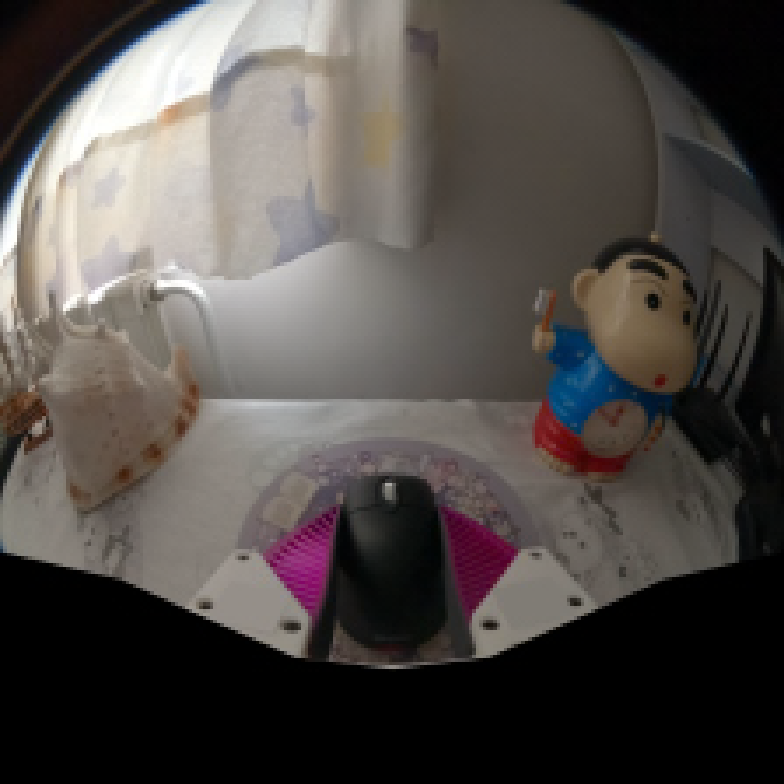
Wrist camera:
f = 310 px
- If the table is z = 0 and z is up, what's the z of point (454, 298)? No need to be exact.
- Its height is 3 cm.
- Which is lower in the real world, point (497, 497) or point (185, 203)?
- Point (497, 497) is lower.
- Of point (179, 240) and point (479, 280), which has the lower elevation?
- Point (479, 280) is lower.
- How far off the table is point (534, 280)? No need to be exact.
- Its height is 8 cm.
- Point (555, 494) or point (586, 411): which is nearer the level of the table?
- It's point (555, 494).
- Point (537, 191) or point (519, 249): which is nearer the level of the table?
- Point (519, 249) is lower.
